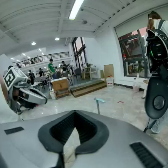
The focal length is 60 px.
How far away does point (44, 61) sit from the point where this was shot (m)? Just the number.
5.75
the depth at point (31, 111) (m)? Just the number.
1.37
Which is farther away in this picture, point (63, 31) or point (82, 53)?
point (82, 53)
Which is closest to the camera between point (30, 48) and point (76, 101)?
point (76, 101)
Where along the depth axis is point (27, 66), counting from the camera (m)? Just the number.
4.83
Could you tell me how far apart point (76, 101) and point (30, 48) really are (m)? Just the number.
7.96
